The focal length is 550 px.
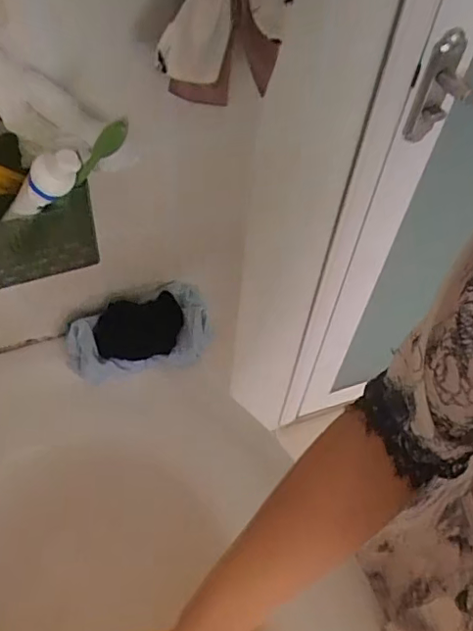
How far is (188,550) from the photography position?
2.357ft

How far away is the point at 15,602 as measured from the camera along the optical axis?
0.67m

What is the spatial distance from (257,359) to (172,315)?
534 millimetres

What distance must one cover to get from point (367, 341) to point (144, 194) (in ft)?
2.74

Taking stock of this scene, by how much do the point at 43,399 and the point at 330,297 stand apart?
64.0 centimetres

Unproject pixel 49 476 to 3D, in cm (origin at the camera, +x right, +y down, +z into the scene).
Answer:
(-22.7, 19.6, 66.8)

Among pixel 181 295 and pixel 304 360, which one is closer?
pixel 181 295

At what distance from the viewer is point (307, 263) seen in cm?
96.2

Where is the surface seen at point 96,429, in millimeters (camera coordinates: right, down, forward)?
(-168, 137, 661)

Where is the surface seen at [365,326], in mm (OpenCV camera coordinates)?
(298, 26, 1292)

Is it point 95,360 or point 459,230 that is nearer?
point 95,360

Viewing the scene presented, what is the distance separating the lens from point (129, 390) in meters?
0.65

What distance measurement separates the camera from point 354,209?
0.89 m

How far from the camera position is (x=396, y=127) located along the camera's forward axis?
771mm

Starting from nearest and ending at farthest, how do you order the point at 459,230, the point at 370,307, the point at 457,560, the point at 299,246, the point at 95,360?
1. the point at 457,560
2. the point at 95,360
3. the point at 299,246
4. the point at 459,230
5. the point at 370,307

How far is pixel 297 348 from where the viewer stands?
124.2 cm

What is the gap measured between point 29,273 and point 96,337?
171mm

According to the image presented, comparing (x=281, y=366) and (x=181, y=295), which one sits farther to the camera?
(x=281, y=366)

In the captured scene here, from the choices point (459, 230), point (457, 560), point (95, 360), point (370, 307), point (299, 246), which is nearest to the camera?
point (457, 560)

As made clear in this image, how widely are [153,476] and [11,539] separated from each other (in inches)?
7.39

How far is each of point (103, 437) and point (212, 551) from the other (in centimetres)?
21.3

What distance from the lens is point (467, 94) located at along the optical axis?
0.78m

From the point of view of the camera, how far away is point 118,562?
70.1 centimetres
